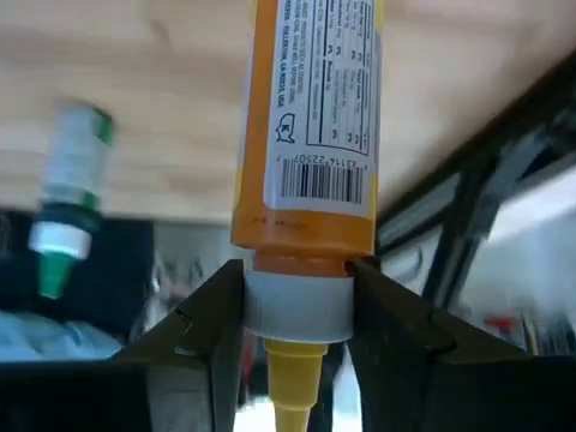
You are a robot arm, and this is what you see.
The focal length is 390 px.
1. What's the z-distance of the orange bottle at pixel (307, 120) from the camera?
approximately 8.5 cm
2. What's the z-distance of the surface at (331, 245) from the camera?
approximately 8.4 cm
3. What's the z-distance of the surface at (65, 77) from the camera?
approximately 22.2 cm
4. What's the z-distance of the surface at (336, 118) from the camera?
approximately 8.5 cm
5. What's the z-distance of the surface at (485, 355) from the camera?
approximately 6.2 cm
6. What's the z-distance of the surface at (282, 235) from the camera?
approximately 8.4 cm
